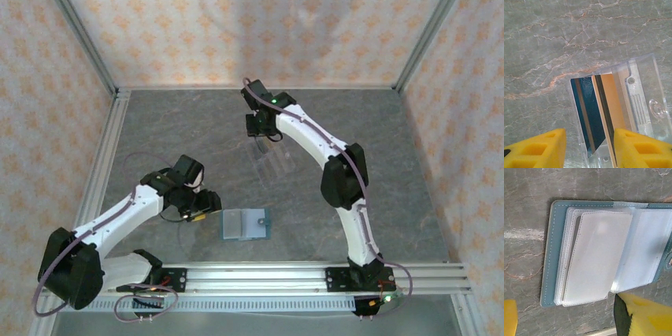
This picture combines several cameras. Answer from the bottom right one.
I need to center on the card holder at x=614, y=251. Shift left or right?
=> right
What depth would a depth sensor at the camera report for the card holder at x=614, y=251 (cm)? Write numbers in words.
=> eighteen centimetres
